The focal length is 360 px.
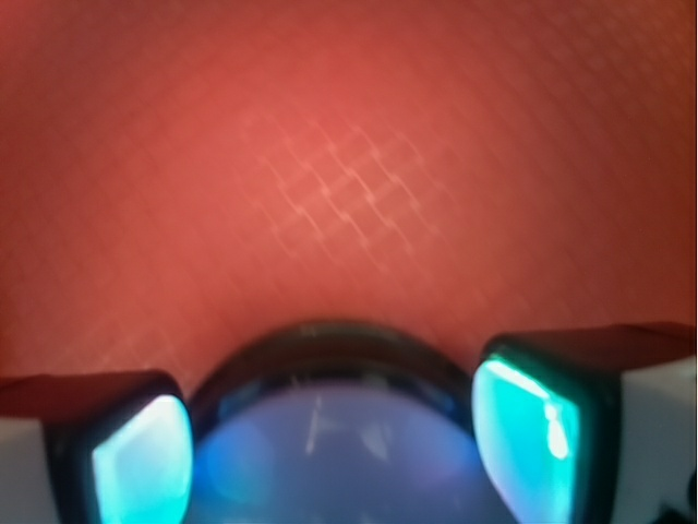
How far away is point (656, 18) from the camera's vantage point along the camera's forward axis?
3.51 inches

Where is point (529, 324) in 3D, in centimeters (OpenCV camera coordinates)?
(5.1, 1.5, 9.0)

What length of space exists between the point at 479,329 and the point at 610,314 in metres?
0.037

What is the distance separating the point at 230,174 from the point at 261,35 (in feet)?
0.119

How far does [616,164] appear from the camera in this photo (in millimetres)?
90

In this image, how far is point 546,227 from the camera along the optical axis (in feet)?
0.294

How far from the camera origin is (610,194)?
0.090 metres

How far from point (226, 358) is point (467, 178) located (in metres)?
0.075

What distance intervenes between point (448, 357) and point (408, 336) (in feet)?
0.037

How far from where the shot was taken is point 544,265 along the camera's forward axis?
9.0 centimetres

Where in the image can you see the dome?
(327, 448)

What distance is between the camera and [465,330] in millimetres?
90

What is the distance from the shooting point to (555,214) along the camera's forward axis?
0.090 meters

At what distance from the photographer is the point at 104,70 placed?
0.088 m

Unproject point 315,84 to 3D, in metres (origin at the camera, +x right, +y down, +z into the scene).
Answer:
(-0.004, -0.045, 0.088)
